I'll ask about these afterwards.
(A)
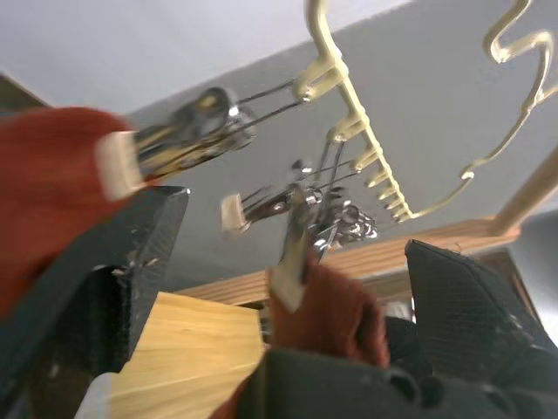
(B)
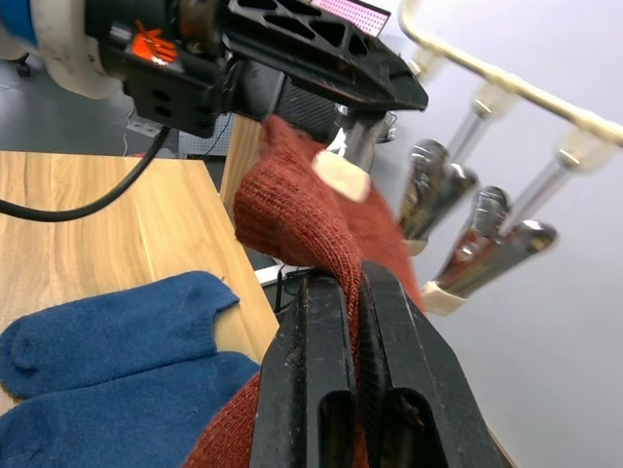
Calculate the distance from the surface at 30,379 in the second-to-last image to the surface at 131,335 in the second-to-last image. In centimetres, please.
~2.0 centimetres

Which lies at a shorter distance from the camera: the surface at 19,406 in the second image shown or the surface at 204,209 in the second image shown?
the surface at 19,406 in the second image shown

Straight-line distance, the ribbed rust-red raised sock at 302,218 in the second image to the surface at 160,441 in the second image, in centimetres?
~22.9 centimetres

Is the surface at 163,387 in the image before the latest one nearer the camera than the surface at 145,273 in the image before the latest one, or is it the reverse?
the surface at 145,273 in the image before the latest one

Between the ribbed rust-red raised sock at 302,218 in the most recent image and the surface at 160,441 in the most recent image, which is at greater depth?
the surface at 160,441 in the most recent image

